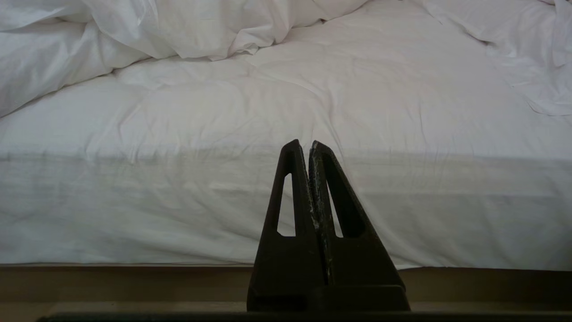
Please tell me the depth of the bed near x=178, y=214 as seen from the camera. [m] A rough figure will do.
0.44 m

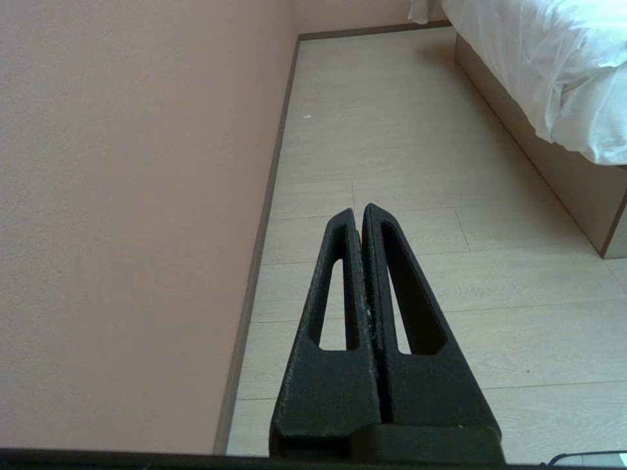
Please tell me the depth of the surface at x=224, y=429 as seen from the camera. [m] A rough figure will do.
0.77 m

